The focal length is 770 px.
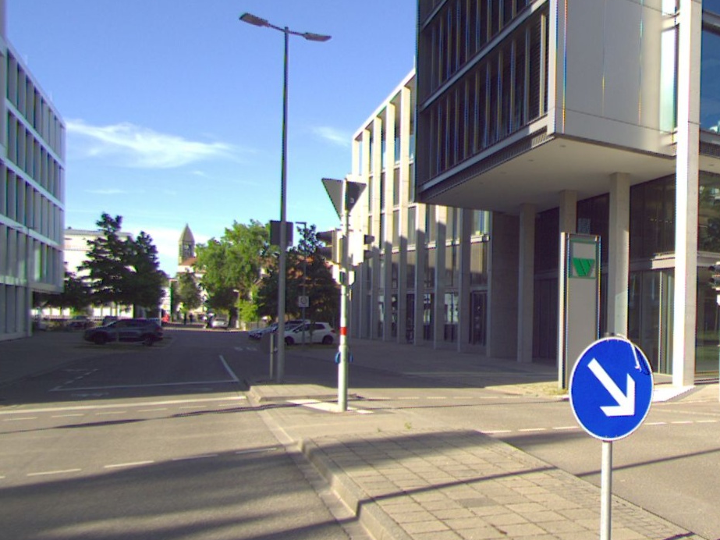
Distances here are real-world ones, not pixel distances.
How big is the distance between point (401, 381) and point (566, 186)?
39.0 ft

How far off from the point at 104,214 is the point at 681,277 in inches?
1358

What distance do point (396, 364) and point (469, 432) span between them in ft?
67.3

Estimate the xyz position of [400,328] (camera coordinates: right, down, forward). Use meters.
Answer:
(2.96, 3.93, 54.59)

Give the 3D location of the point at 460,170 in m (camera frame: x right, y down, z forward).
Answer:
(3.89, -3.64, 29.45)

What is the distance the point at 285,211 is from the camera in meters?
20.1

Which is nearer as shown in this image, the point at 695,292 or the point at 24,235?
the point at 695,292

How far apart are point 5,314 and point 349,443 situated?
49079 mm

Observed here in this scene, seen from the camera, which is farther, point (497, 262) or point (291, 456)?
point (497, 262)

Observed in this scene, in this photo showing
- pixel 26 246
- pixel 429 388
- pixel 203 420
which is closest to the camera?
pixel 203 420

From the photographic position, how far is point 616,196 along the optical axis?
25.5 m

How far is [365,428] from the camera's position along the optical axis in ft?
33.4

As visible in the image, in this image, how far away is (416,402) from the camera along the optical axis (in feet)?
49.5

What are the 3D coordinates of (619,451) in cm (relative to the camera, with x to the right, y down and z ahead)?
(314, 210, 889)

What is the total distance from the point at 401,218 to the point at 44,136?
28584 millimetres

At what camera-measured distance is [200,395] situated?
1703 cm

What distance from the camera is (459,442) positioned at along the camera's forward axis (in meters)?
8.69

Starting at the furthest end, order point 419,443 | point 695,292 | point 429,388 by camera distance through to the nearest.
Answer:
1. point 695,292
2. point 429,388
3. point 419,443

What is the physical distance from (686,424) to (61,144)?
6916cm

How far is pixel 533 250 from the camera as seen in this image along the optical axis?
38131 mm

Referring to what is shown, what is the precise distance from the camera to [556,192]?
103ft

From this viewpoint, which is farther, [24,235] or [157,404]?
[24,235]

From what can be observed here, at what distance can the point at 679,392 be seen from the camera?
59.2 feet
